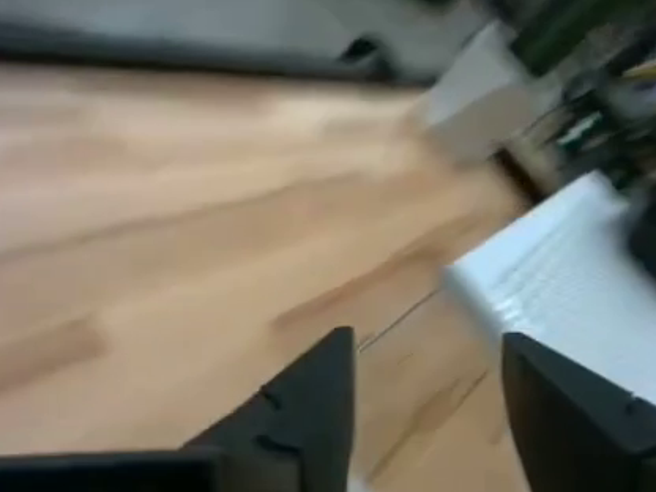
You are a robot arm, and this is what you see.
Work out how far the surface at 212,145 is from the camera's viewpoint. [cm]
37.2 centimeters
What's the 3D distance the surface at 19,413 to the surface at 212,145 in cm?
21.0 centimeters
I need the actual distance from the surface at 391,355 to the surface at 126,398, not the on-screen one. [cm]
19.0 centimeters
